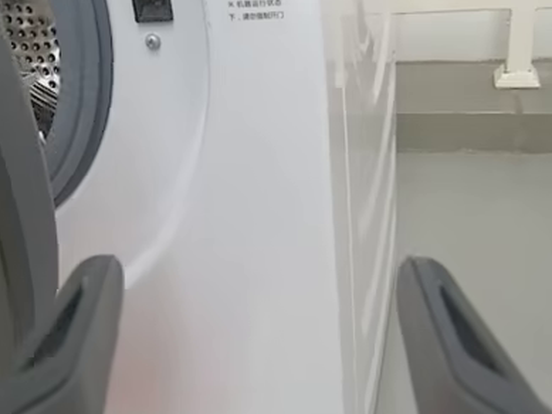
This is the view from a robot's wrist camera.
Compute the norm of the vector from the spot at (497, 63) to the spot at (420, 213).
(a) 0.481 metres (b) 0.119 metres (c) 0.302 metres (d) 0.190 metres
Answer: a
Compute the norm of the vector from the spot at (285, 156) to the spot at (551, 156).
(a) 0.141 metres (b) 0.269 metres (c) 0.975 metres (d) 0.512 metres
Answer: c
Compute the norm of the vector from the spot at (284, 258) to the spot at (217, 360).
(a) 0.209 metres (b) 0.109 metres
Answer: b
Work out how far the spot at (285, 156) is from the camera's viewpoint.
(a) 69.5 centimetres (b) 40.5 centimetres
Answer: b
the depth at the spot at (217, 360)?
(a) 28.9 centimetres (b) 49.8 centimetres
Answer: b
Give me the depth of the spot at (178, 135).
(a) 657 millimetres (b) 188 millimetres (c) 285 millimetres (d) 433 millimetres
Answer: d
